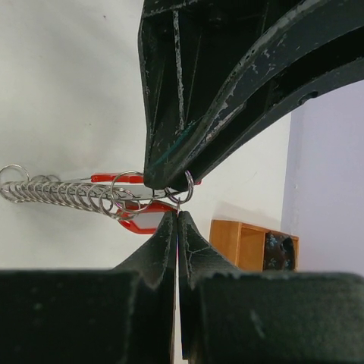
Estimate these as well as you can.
Q1. How far should you strafe to line up with the red key at (138, 224)? Measure in centimetres.
A1. left by 2.4

